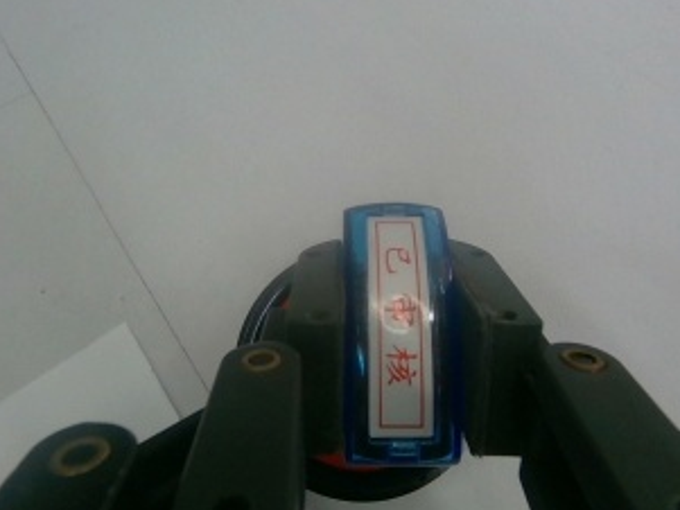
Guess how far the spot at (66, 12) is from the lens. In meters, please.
About 0.199 m.
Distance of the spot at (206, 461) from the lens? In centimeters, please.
Approximately 5.2 cm.
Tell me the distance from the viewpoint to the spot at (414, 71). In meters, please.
0.188 m or so.
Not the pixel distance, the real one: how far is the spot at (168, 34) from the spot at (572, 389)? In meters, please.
I get 0.195 m.
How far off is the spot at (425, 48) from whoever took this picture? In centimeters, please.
Maybe 19.2 cm.
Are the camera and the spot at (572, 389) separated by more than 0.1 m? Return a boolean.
False
